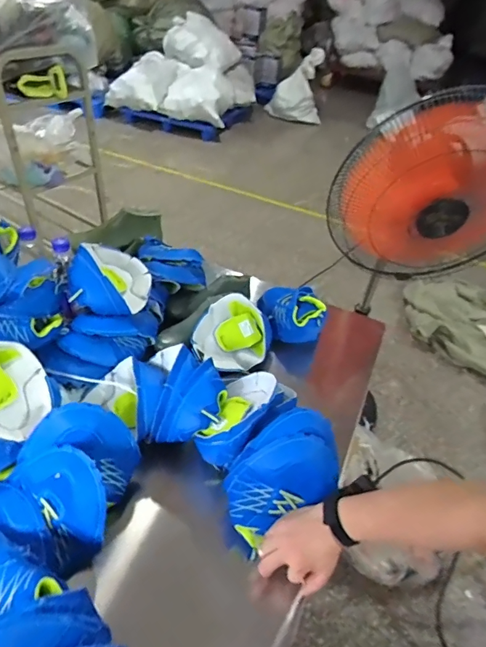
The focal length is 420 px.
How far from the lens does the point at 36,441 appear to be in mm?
600

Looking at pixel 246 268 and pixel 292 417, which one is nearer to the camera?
pixel 292 417

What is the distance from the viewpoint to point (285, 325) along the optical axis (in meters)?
0.94

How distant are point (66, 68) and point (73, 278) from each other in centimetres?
87.2

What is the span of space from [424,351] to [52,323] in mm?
1805

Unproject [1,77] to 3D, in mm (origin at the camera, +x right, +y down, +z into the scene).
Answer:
(-648, -659, 1133)

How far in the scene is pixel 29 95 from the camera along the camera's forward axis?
4.044 feet

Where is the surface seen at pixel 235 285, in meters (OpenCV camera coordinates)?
(-0.017, -0.088, 0.978)

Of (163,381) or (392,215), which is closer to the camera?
(163,381)

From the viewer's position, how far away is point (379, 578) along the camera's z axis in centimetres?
128.4

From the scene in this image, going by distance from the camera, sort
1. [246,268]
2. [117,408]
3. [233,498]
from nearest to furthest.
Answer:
[233,498] < [117,408] < [246,268]

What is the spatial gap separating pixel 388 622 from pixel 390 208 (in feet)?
3.83

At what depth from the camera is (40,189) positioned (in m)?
1.37

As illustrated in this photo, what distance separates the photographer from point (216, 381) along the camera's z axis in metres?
0.72

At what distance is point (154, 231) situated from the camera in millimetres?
1184

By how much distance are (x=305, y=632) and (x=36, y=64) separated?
179.0 cm

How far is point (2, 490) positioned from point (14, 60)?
113.3 centimetres

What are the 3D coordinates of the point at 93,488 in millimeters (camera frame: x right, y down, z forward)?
(-203, 225, 566)

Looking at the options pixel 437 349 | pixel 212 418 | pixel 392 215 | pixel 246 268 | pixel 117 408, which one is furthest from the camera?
pixel 246 268

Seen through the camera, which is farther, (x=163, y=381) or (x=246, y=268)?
(x=246, y=268)

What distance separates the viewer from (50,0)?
1.17 meters

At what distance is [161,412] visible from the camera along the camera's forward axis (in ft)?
2.30

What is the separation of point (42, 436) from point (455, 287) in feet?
8.00
